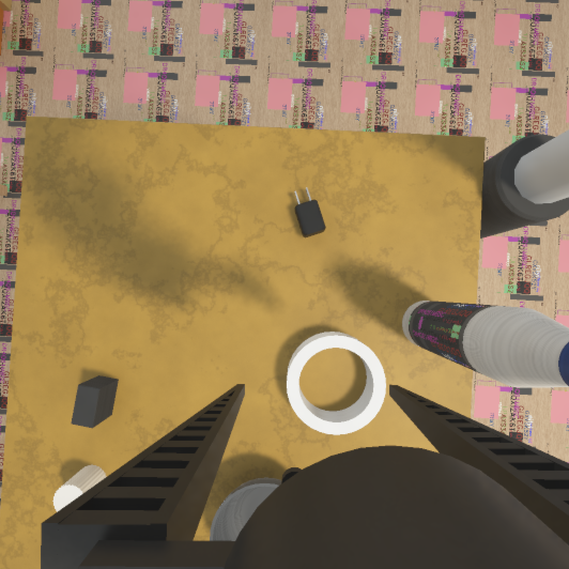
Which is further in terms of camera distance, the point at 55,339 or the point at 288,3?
the point at 288,3

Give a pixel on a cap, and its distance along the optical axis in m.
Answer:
(77, 486), 0.255 m

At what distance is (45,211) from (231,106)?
1.001 metres

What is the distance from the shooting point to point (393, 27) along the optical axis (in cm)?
104.5

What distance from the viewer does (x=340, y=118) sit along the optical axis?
1.041 meters

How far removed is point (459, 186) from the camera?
0.280 metres

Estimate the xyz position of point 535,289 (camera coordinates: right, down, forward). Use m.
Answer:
(1.003, 0.022, 0.997)

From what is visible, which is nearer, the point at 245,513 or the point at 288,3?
the point at 245,513

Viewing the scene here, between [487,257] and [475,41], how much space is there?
2.870 feet

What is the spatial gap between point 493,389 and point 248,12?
182.8 cm

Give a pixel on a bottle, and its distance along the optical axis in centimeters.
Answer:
[501,342], 15.1 centimeters

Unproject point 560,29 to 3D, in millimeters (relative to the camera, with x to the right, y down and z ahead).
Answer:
(1112, -1021, 1023)

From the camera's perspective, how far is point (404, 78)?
1037mm

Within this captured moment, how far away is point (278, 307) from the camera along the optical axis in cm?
28.2

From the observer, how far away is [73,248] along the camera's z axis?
0.292 meters

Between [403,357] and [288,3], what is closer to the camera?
[403,357]

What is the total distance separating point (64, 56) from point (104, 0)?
0.284 meters

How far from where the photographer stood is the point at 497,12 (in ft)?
3.389

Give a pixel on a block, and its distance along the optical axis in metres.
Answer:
[94, 401], 0.256 metres

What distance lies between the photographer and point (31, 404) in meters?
0.288

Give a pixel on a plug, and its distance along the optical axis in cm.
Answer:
[309, 216], 26.7 cm
